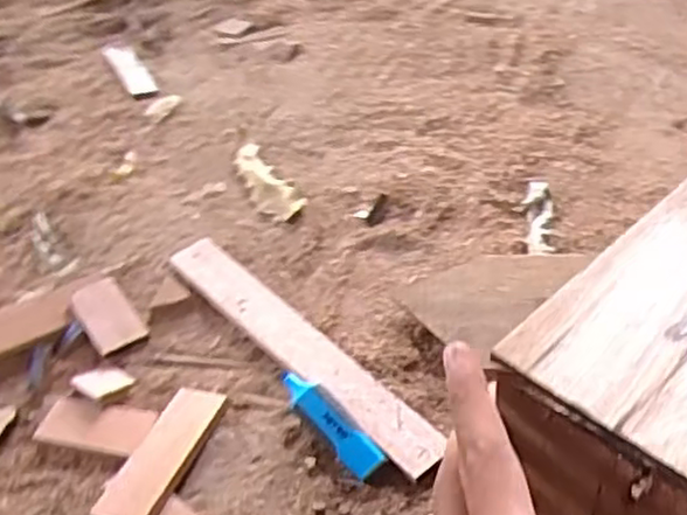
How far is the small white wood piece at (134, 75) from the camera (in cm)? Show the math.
Edges: (114, 46), (148, 96)
Real size across the view ≈ 7.0 cm
Size in the image = √((148 - 114)² + (96 - 46)²) = 60 px
Focal length ≈ 810 px
Distance = focal length · real size / size in the image = 810 · 7.0 / 60 = 94.5 cm
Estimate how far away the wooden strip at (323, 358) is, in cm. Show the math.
Edges: (186, 246), (436, 464)
Real size across the view ≈ 24.6 cm
Size in the image = √((436 - 186)² + (464 - 246)²) = 332 px
Distance = focal length · real size / size in the image = 810 · 24.6 / 332 = 60.0 cm
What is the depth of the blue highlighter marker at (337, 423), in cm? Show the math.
Edges: (283, 374), (375, 471)
Real size across the view ≈ 9.1 cm
Size in the image = √((375 - 283)² + (471 - 374)²) = 134 px
Distance = focal length · real size / size in the image = 810 · 9.1 / 134 = 55.0 cm
